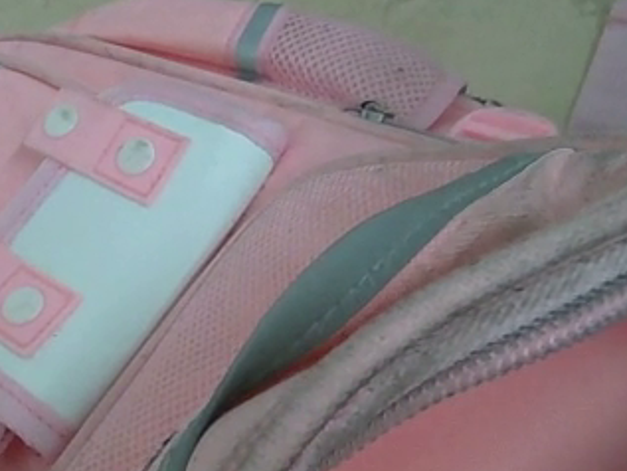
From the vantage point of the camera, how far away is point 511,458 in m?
0.186

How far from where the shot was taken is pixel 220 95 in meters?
0.257

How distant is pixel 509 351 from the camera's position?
0.260ft

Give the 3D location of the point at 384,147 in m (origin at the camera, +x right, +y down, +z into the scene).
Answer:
(0.020, -0.026, 0.234)

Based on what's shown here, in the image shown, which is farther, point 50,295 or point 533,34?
point 533,34

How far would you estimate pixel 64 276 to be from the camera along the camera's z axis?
22.0cm

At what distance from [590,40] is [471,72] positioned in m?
0.052

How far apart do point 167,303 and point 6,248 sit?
0.055m

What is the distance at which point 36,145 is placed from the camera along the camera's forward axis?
243 millimetres

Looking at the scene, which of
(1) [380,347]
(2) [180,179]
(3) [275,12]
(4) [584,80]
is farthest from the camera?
(4) [584,80]

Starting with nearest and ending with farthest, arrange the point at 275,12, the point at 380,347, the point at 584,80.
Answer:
the point at 380,347 → the point at 275,12 → the point at 584,80

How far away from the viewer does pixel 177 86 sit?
0.261 metres

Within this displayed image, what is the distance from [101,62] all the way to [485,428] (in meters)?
0.182

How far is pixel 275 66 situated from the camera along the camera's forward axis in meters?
0.297

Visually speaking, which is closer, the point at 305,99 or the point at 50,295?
the point at 50,295

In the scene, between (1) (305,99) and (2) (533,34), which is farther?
(2) (533,34)

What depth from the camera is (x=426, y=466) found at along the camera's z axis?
18.5 centimetres

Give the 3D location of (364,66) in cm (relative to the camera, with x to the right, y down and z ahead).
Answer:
(1.8, -6.1, 29.0)

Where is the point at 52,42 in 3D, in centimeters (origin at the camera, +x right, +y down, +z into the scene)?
(-10.1, -7.5, 29.0)

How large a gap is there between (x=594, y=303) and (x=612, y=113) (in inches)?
11.24

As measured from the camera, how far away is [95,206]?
0.762 ft

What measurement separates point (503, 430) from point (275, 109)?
12.2cm

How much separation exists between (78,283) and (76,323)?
0.013 m
